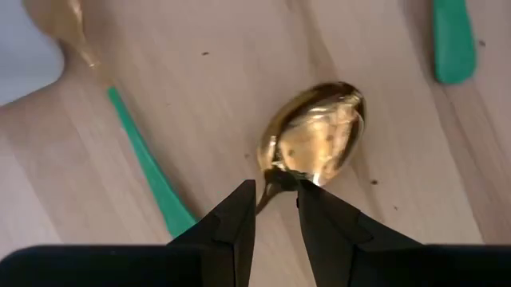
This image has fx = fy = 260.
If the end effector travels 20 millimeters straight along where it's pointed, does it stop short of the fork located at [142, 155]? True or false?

true

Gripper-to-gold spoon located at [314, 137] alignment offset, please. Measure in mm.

15 millimeters right, then 19 millimeters up

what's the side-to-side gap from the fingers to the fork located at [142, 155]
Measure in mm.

75 millimeters left

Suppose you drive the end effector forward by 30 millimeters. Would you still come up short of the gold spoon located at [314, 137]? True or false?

false

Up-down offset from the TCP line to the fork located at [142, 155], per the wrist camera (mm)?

1 millimeter up

